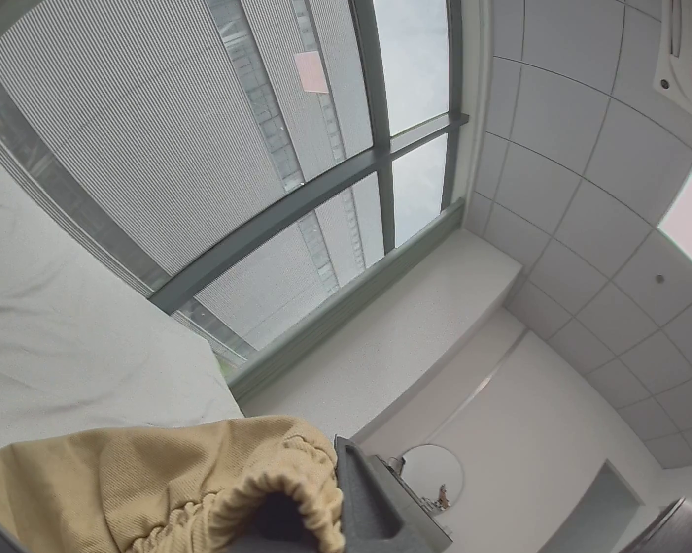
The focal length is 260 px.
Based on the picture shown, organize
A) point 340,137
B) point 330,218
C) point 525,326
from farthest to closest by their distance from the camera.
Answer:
point 525,326
point 330,218
point 340,137

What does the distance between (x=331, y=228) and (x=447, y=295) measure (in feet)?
4.05

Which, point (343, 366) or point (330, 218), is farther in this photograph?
point (343, 366)

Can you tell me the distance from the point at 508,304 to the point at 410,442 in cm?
192.1

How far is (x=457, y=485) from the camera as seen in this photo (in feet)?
5.99

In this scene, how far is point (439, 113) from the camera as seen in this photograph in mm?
1879

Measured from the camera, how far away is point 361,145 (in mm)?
1591

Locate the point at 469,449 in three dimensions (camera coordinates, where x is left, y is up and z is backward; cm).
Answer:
(-124.3, -163.6, -201.5)

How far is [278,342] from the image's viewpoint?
178.6cm

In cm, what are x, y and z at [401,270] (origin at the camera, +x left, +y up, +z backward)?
(-50.9, 6.3, -234.1)

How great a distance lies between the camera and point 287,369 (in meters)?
1.95

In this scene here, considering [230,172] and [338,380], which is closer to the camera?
[230,172]

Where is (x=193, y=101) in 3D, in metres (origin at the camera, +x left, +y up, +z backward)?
(0.603, 0.748, -0.846)

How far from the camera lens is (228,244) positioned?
1.28 metres

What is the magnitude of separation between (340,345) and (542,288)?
6.769 ft

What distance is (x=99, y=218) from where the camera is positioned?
79.0 cm

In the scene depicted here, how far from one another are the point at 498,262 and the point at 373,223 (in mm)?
1395

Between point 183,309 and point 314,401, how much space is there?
1.18 meters

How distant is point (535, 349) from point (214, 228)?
331.3 cm

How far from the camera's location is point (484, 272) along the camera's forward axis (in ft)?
7.71

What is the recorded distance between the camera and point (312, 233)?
163.2 cm

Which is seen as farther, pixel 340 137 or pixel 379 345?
pixel 379 345

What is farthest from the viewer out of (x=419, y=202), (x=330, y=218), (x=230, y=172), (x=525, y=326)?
(x=525, y=326)
